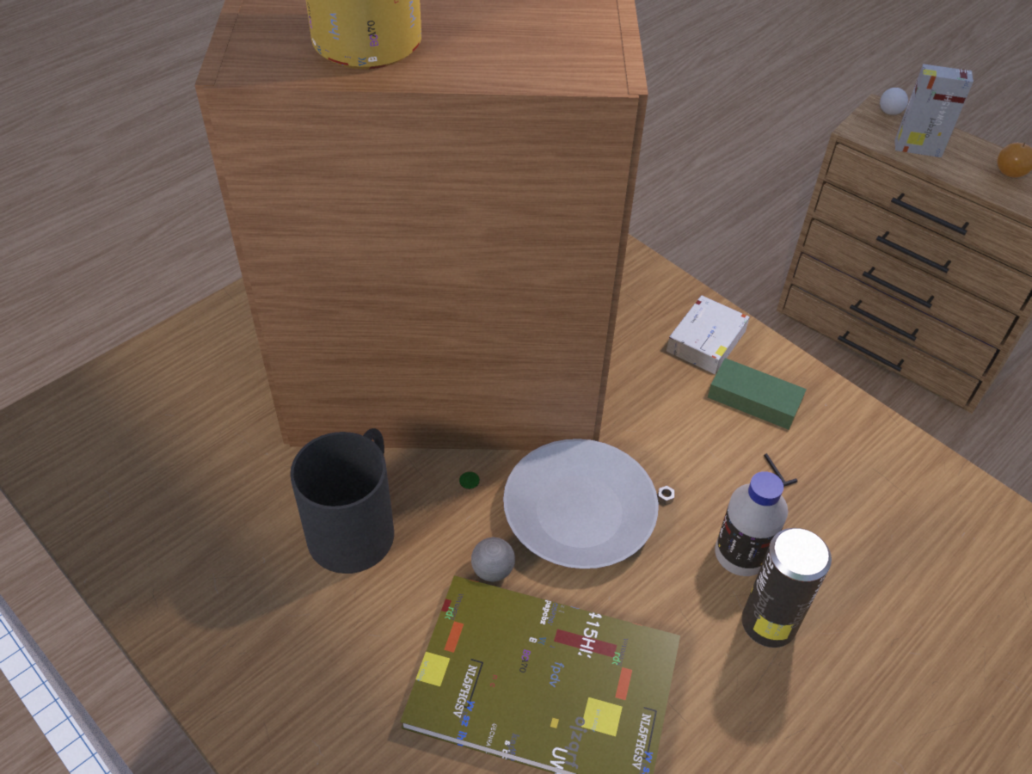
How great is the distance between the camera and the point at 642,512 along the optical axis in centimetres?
103.9

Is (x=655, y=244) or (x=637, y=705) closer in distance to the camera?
(x=637, y=705)

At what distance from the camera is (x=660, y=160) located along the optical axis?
295.8cm

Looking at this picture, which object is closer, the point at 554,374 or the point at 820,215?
the point at 554,374

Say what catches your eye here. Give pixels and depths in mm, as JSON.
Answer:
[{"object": "plate", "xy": [580, 503], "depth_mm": 1058}, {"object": "bottle", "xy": [751, 524], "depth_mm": 948}]

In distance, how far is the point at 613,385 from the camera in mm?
1169

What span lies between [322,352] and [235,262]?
1761 millimetres

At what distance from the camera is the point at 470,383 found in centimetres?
102.0

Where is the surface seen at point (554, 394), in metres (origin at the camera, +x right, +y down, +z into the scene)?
(0.039, 0.007, 1.034)

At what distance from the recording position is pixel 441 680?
91.7cm

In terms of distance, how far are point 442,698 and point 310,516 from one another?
0.667ft

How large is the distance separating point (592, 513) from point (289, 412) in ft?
1.09

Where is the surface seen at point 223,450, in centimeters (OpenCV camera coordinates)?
(-31.6, 6.8, 109.6)

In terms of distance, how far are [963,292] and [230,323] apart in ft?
5.32

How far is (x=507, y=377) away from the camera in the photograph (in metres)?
1.01

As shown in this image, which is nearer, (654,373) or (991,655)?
(991,655)

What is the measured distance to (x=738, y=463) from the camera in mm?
1101

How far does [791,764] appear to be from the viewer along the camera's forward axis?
89.1 cm
